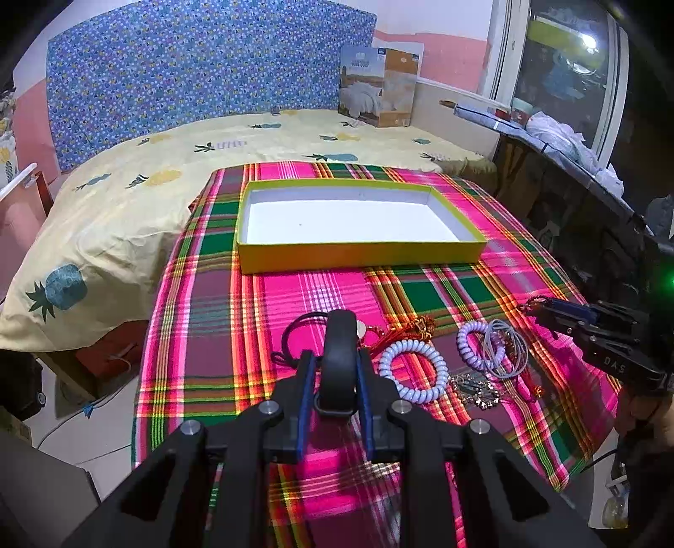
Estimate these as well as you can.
dist the spot at pixel (322, 298) to the spot at pixel (455, 137) (centimetres) = 151.6
closest between the spot at pixel (147, 360) and the spot at pixel (386, 295) = spot at pixel (147, 360)
the spot at pixel (384, 476) vs the spot at pixel (322, 298) farther = spot at pixel (322, 298)
